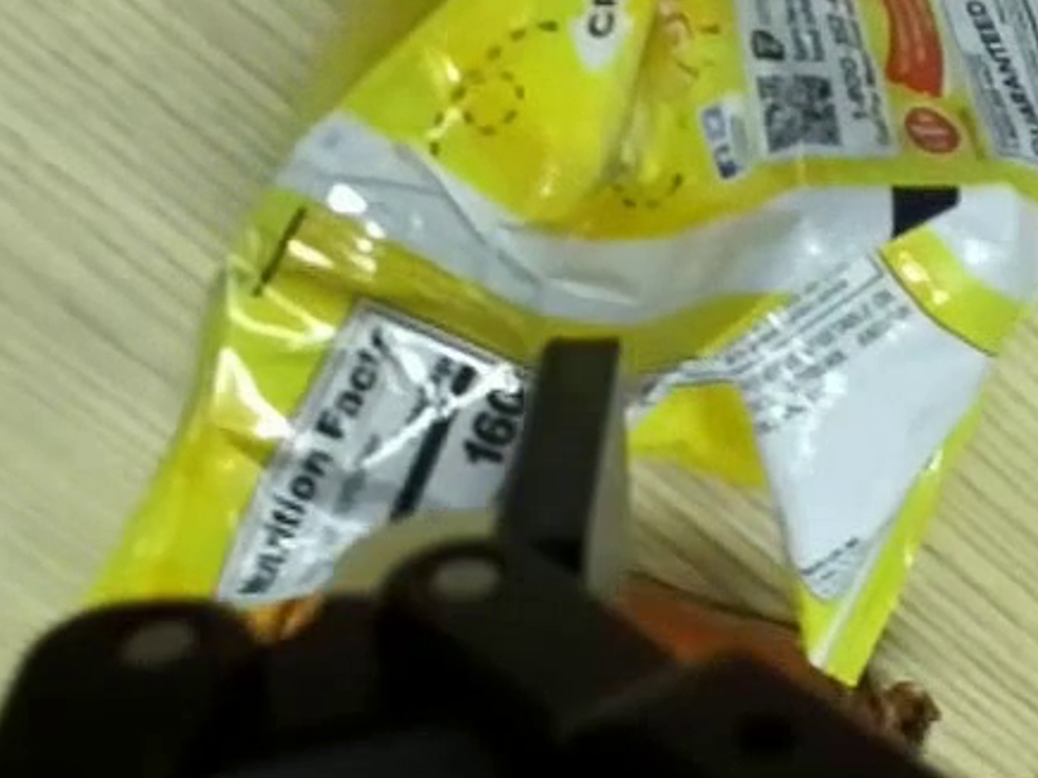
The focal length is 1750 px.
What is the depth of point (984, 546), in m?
0.324
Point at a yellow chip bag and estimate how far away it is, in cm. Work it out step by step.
Pixel: (715, 110)
Edge pixels: (306, 131), (975, 394)
Size in the image = √((975 - 306)² + (394 - 131)²) = 719 px
Physical size ≈ 10.3 cm
Depth = focal length · physical size / size in the image = 1750 · 10.3 / 719 = 25.1 cm
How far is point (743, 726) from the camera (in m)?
0.093
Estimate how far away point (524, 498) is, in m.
0.129
